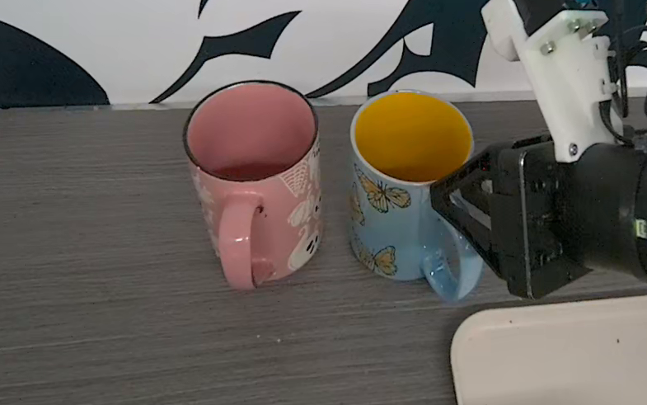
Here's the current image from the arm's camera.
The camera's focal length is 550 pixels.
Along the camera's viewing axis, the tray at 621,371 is 0.38 m out.
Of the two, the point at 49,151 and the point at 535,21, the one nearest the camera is the point at 535,21.
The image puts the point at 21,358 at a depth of 0.42 m.
